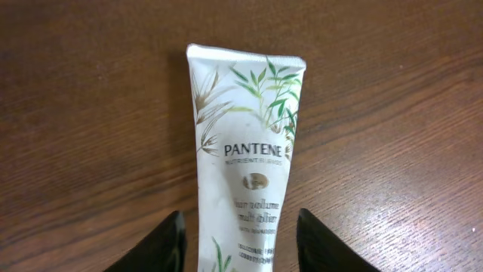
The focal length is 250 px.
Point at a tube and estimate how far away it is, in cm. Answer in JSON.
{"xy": [245, 83], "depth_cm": 15.6}
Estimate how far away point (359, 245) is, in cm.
17.1
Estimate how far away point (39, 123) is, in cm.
15.1
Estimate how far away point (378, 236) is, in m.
0.174
